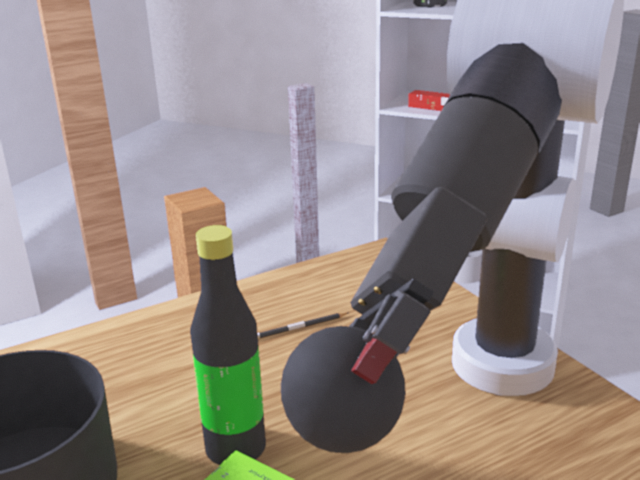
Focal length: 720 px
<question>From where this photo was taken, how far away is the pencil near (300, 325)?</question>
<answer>That's 883 mm.</answer>
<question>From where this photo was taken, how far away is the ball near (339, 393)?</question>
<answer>That's 350 mm.</answer>
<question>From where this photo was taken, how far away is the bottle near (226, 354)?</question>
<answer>That's 620 mm.</answer>
